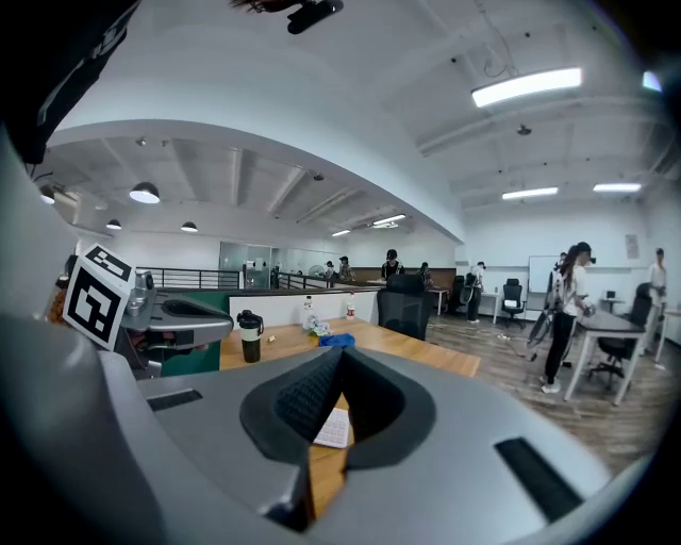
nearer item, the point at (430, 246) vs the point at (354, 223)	The point at (430, 246).
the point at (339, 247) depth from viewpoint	22.5 ft.
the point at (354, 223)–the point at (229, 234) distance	15.3 ft.
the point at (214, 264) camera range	15.9 ft.
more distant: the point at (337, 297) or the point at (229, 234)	The point at (229, 234).
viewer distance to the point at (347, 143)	4.6 ft.
